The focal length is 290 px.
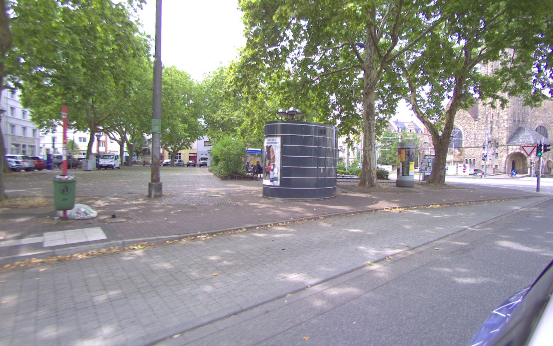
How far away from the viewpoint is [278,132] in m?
10.2

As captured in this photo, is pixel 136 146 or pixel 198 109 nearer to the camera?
pixel 198 109

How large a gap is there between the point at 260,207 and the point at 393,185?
491 inches

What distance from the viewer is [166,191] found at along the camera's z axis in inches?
466

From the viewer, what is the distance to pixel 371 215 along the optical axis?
8795 mm

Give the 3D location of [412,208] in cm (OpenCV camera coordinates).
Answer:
(515, 136, 1053)

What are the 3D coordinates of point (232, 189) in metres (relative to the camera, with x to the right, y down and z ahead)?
(-1.87, 0.86, 13.34)

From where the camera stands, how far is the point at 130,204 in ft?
27.3

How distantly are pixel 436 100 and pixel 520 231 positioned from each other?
74.9ft

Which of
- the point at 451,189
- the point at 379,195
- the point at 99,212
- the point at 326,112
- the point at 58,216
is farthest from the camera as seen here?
the point at 326,112

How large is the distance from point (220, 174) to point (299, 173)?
10.7 meters

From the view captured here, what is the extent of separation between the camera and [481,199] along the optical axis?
1299 centimetres

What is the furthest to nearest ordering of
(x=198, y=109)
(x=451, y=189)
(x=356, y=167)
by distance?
(x=198, y=109), (x=356, y=167), (x=451, y=189)

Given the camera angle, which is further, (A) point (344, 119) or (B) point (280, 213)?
(A) point (344, 119)

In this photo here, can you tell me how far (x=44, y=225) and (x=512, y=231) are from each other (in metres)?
10.5

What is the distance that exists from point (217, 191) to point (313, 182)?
4.25 metres

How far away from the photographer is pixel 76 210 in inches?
259

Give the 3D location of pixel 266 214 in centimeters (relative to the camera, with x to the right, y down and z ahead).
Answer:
(-16, 119, 800)

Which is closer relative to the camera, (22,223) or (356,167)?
(22,223)

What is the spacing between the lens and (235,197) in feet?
34.2

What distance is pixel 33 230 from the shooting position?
5.32 m

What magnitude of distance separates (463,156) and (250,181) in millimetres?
74782

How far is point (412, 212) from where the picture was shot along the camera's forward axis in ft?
31.0
